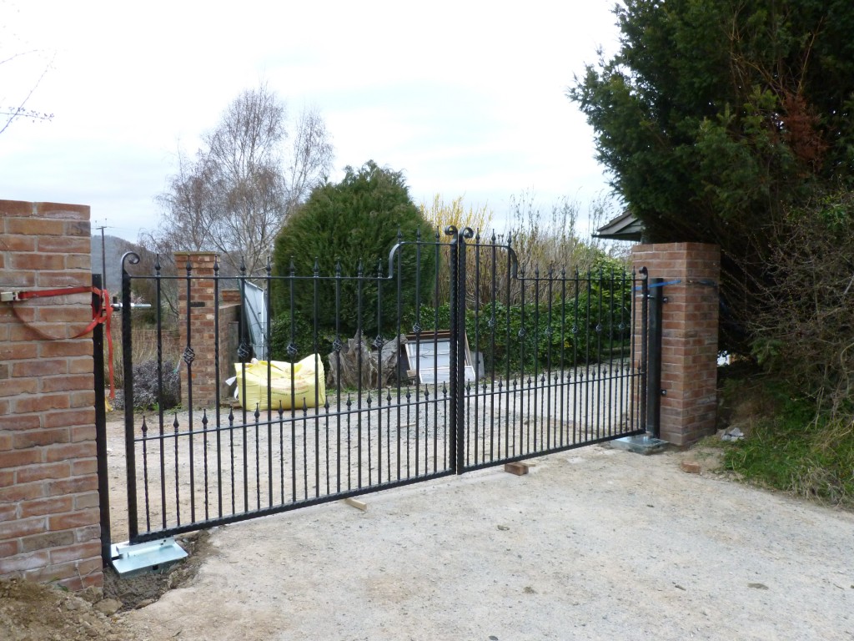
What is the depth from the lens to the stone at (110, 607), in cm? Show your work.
Edge pixels: (94, 604), (122, 604)
Actual span across the line of sight ≈ 12.4 cm
Span in pixels = 122 − 94 = 28 px
Focal length ≈ 640 px
Depth = focal length × actual span / span in pixels = 640 × 12.4 / 28 = 283.4 cm
